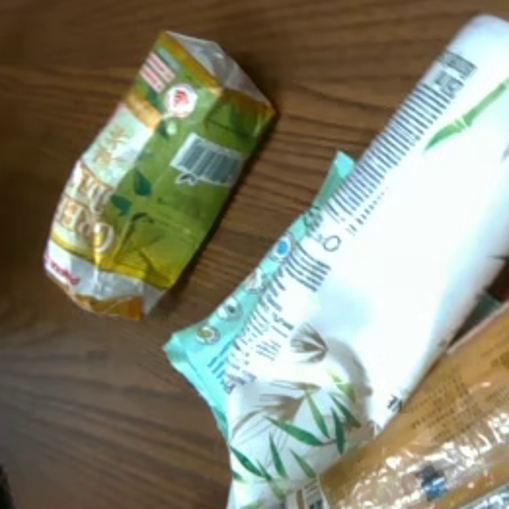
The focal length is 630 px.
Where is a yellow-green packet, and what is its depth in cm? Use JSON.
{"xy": [155, 176], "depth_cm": 28.5}
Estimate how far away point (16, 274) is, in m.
0.441
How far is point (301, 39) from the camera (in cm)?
28.9
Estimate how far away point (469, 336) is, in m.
0.212
